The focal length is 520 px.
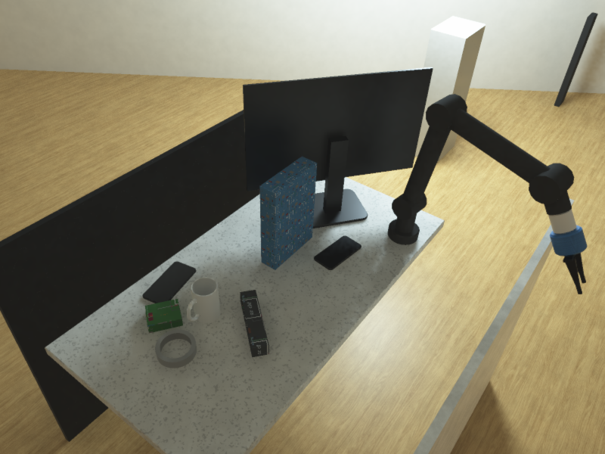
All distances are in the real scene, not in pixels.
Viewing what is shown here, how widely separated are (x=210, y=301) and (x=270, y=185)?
0.334 metres

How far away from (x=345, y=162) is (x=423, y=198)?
26.0 centimetres

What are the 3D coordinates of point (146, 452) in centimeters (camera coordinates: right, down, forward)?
(-51.9, 74.8, 173.8)

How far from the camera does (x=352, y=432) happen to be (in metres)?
1.818

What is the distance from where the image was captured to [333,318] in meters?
1.393

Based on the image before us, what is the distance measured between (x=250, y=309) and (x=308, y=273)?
237 millimetres

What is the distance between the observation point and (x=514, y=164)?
125.7cm

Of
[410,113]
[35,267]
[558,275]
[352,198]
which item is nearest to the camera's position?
[35,267]

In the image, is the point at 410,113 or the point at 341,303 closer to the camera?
the point at 341,303

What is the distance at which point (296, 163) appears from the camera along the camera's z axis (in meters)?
1.455

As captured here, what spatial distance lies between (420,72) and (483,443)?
1.263m

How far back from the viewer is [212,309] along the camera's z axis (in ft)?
4.398

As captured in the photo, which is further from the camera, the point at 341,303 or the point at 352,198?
the point at 352,198

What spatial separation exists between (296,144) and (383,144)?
28.8 centimetres

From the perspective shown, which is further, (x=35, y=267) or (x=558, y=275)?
(x=558, y=275)

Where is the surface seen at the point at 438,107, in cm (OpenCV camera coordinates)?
(34.0, -30.0, 130.8)

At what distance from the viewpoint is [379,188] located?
9.622 ft

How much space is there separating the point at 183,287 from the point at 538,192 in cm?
95.3

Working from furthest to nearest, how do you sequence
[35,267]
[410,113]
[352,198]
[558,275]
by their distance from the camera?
[558,275] > [352,198] > [410,113] > [35,267]

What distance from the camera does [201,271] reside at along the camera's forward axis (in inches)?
59.45

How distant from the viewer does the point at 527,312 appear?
7.438ft

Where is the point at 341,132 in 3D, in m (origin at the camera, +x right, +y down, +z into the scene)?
(0.117, -0.282, 1.565)

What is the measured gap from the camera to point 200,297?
51.28 inches
